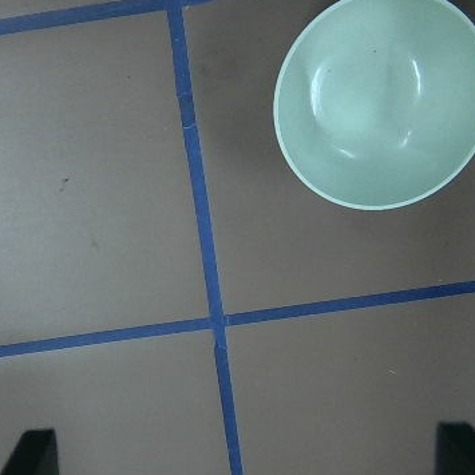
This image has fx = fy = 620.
**sideways and vertical correction to aim the gripper at the green bowl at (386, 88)?**
11.4 centimeters to the right, then 11.7 centimeters up.

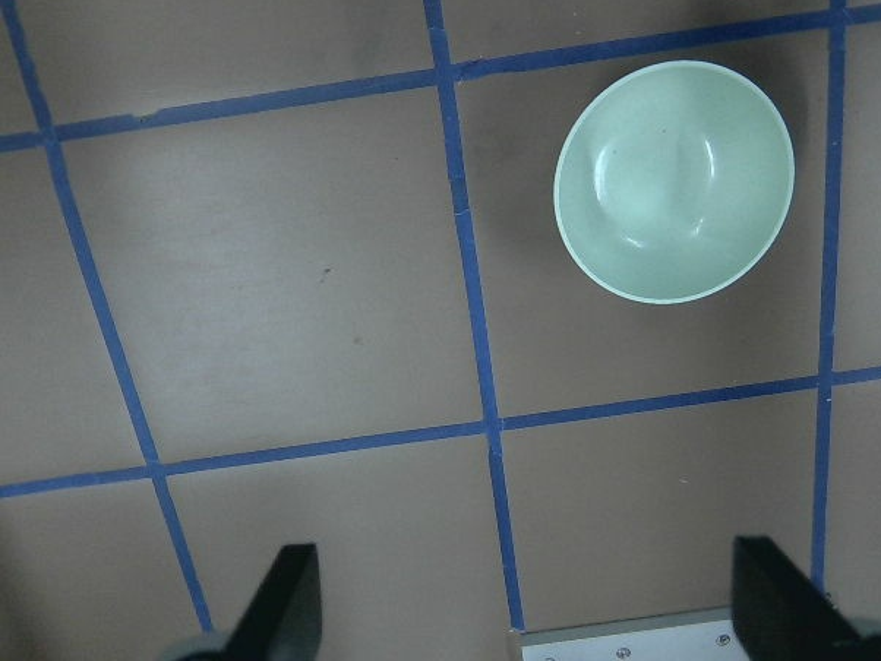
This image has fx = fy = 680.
**sideways and vertical correction to aim the gripper at the green bowl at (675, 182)?**
11.4 centimeters to the right, then 11.1 centimeters up.

